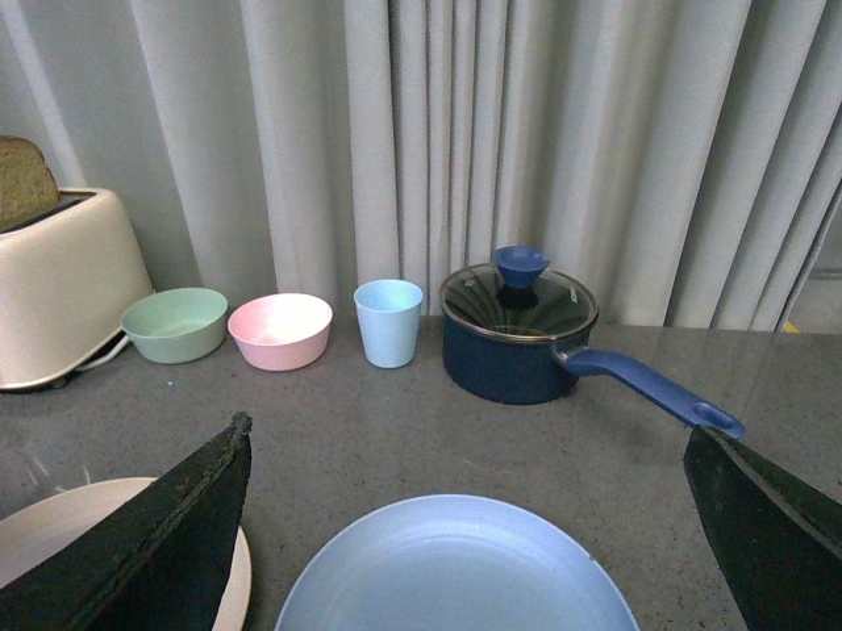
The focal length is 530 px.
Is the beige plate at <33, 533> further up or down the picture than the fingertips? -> Down.
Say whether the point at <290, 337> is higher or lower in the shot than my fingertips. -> Higher.
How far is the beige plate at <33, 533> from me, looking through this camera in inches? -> 15 inches.
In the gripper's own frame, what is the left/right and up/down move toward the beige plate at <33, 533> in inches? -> Left 11 inches, down 10 inches.
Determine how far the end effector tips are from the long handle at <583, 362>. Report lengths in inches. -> 15 inches.
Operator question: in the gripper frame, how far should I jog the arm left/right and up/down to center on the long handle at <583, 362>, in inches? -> Right 5 inches, down 8 inches.
